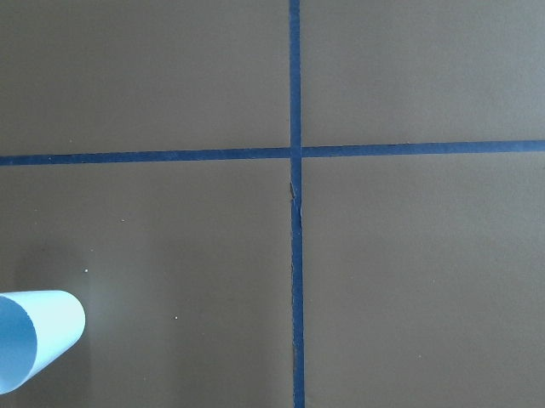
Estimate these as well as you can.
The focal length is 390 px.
The depth of the surface at (388, 390) is three hundred fifty-eight millimetres.
The depth of the surface at (401, 174) is three hundred sixty-six millimetres.
The depth of the surface at (198, 389) is three hundred seventy-one millimetres.
The depth of the surface at (80, 326) is three hundred seventy millimetres.
The depth of the surface at (43, 321) is three hundred ten millimetres.
The depth of the surface at (299, 257) is three hundred seventy millimetres.
The z-distance from the camera to the surface at (458, 379) is three hundred fifty-four millimetres.
